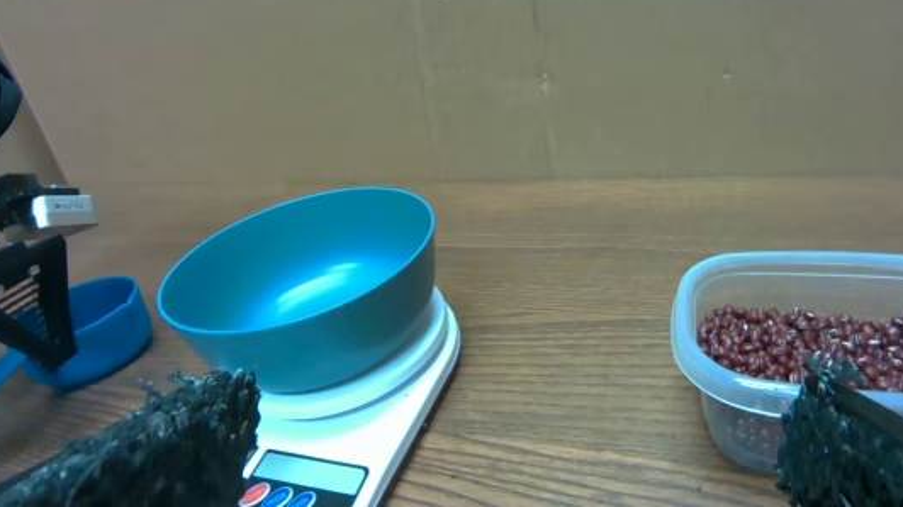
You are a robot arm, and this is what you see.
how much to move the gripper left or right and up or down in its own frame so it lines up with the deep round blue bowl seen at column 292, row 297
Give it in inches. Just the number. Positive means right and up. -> -6.9, -6.3
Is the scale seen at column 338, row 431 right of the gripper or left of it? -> left
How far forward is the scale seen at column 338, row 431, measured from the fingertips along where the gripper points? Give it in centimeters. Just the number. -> 15.4
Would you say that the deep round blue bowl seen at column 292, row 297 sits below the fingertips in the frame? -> no
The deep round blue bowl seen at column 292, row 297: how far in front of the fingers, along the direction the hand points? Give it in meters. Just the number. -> 0.262
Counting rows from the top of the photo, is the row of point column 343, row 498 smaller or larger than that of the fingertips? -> larger
